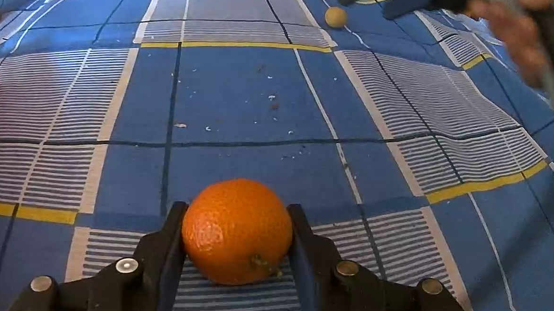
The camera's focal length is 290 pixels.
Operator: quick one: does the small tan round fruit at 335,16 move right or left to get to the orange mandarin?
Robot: left
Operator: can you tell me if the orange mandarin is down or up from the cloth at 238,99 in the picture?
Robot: down
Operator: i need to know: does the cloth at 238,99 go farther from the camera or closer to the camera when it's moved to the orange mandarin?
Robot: closer
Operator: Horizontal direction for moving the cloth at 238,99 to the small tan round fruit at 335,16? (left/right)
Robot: right
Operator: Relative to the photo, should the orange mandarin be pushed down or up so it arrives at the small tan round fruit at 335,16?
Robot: up
